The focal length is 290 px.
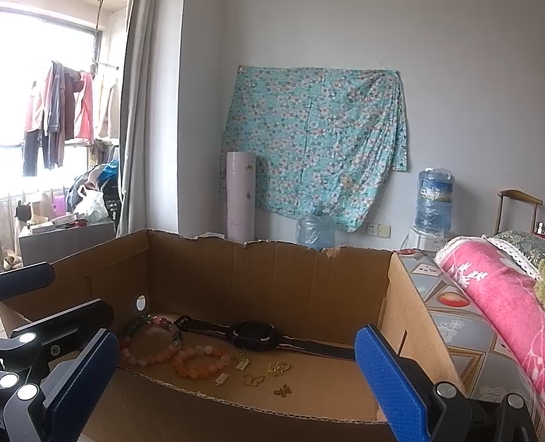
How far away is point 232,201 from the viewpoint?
208.7cm

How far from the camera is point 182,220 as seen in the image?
1.835 m

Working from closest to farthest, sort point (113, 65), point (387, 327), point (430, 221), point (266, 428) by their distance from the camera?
point (266, 428) < point (387, 327) < point (430, 221) < point (113, 65)

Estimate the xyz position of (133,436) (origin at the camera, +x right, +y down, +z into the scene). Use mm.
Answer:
(-76, 121, 116)

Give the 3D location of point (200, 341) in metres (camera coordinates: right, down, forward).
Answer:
(-0.078, 0.134, 0.295)

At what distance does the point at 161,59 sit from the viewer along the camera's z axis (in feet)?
5.395

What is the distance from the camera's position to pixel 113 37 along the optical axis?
7.920 ft

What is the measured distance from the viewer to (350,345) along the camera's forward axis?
29.9cm

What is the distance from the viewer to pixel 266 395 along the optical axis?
0.721 ft

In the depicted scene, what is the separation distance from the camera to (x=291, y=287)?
1.011 feet

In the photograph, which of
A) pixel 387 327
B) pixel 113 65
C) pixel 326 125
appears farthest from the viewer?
pixel 113 65

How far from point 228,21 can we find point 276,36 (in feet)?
1.584

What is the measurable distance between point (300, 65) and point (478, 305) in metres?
2.067

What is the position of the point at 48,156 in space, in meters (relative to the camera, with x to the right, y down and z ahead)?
(-1.538, -0.509, 1.560)

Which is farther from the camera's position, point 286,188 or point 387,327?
point 286,188

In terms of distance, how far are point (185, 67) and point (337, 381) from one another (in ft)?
6.499

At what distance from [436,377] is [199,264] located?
0.279m

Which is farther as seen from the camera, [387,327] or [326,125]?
[326,125]

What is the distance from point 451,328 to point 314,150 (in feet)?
6.161

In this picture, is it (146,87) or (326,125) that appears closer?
(146,87)

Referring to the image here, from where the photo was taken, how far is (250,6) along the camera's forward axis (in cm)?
202.2

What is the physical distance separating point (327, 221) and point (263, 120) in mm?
905

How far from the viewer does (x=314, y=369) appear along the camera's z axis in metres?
0.257
